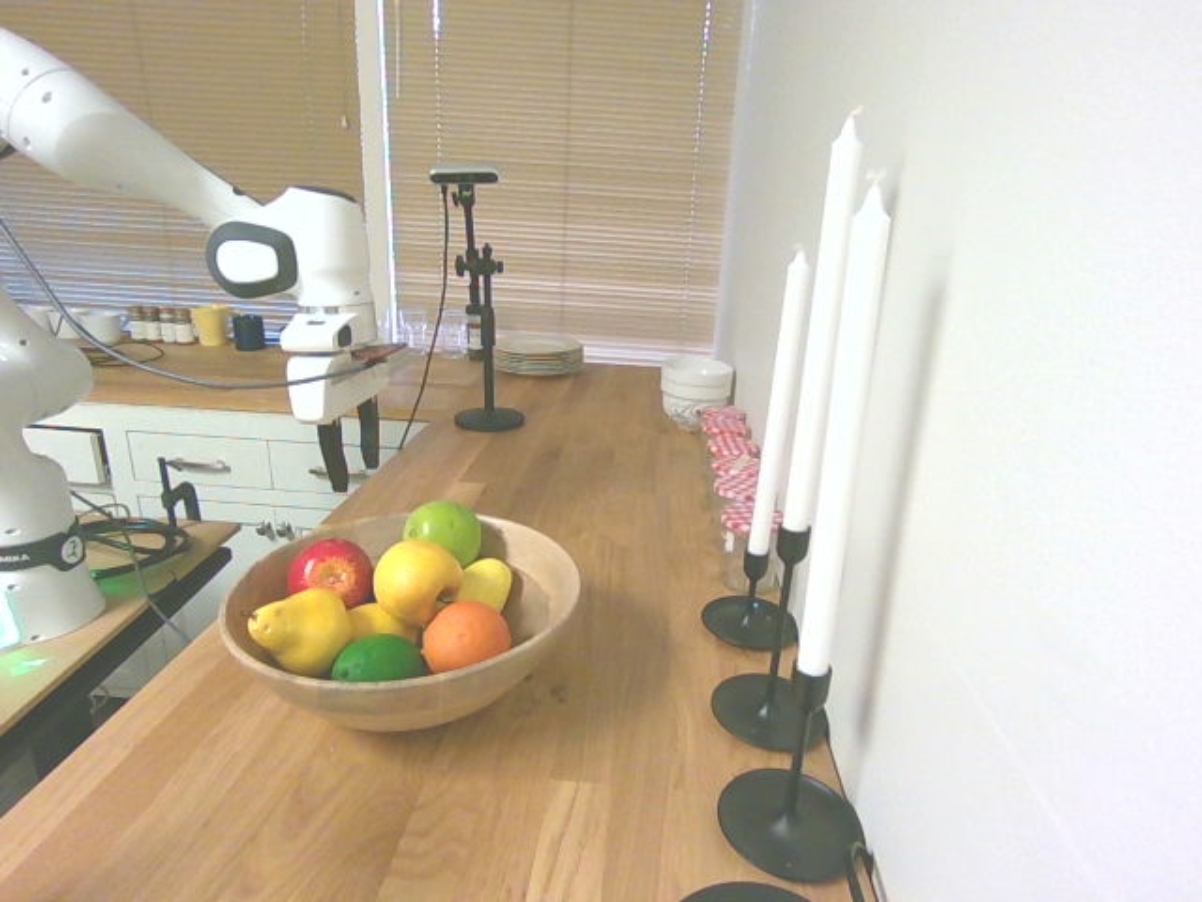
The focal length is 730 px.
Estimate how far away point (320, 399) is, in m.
0.82
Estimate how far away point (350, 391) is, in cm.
88.9
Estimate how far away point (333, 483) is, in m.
0.91
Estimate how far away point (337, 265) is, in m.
0.83
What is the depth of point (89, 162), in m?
0.81
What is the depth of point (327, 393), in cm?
83.2
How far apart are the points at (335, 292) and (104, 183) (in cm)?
29.0
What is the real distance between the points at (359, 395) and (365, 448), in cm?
9.5
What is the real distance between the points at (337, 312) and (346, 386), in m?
0.09
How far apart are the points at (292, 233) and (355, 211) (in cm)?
7.6
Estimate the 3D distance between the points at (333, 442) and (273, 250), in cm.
22.6
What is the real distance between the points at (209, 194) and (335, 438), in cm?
35.2
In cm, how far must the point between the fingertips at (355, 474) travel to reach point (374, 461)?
4.1
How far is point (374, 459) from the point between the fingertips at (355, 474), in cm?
4.2
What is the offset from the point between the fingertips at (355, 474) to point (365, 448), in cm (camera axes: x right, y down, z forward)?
0.2, -3.4, 3.1
